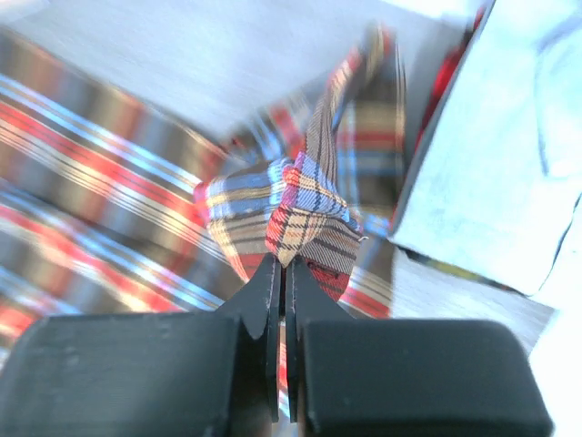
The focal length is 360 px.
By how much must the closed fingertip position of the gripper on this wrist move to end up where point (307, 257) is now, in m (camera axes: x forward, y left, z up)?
(-0.009, -0.009, 0.003)

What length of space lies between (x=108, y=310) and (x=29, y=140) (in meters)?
0.22

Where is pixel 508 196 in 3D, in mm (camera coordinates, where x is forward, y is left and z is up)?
(285, -174, 18)

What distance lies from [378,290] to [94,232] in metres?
0.33

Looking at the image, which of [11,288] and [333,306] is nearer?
[333,306]

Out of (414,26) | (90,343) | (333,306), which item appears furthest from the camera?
(414,26)

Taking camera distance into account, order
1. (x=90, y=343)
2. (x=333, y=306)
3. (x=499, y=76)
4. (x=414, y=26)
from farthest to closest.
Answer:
(x=414, y=26)
(x=499, y=76)
(x=333, y=306)
(x=90, y=343)

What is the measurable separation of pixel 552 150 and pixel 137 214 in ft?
1.34

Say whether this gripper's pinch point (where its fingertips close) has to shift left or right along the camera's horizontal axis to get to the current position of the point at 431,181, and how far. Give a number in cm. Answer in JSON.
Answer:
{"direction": "right", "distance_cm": 11.9}

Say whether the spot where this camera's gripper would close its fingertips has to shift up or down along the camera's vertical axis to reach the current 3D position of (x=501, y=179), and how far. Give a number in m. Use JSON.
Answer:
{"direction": "up", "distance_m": 0.049}

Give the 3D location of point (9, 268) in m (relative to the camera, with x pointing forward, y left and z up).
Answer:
(0.430, 0.345, -0.061)

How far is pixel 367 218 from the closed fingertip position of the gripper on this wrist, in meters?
0.25

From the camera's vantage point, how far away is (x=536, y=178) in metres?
0.28

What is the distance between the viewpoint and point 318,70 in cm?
39.8

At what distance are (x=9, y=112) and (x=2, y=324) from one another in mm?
250

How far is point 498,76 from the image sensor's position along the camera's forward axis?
0.28 metres

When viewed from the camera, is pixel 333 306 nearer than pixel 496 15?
Yes

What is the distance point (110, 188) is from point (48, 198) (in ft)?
0.26

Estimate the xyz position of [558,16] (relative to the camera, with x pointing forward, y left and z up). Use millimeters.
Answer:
(278, -210, 158)

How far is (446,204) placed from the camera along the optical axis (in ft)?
0.97

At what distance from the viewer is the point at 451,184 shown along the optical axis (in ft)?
0.96

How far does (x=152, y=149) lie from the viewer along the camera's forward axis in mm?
411

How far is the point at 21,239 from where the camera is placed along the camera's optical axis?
1.392 feet

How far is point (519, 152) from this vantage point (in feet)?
0.93

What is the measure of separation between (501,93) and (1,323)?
1.847 feet

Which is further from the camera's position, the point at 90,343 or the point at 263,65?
the point at 263,65

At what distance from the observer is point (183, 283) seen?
40.0 centimetres
